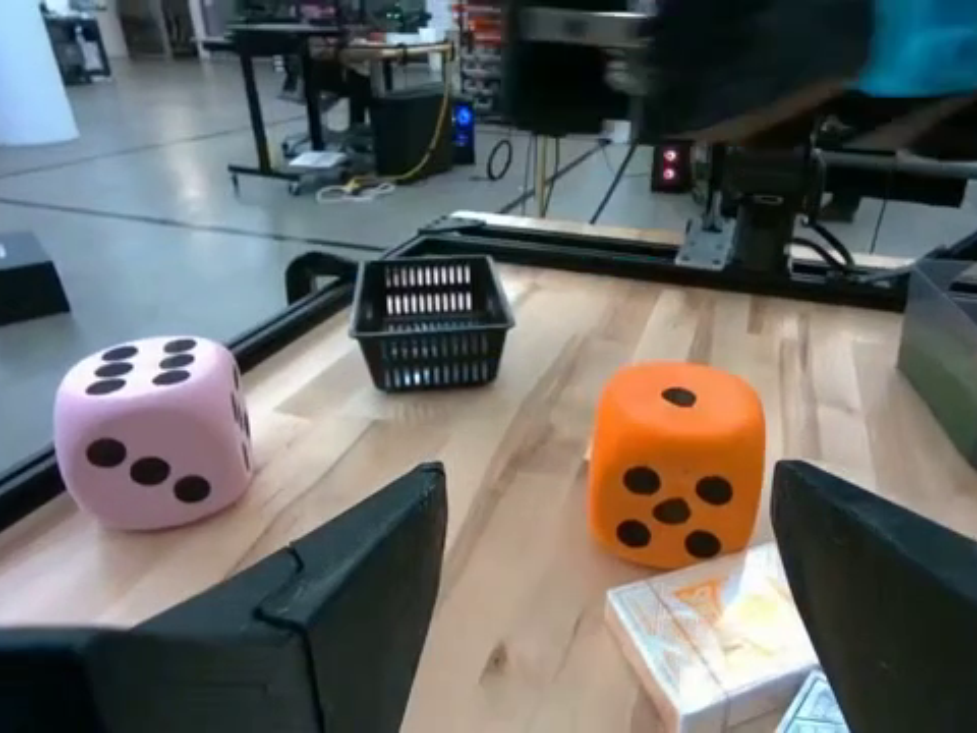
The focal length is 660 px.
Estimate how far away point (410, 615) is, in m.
0.09
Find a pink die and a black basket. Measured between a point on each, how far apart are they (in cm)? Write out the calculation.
Pink die: at (149, 418), depth ≈ 31.7 cm
Black basket: at (416, 298), depth ≈ 58.4 cm
Offset in the image plane ≈ 11.5 cm
Depth offset = 58.4 − 31.7 = 26.7 cm
Distance = √(offset in the image plane² + depth offset²) = √(11.5² + 26.7²) = 29.1 cm
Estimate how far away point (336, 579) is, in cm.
6.7
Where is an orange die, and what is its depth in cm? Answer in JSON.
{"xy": [678, 448], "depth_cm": 29.5}
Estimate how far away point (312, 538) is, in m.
0.08
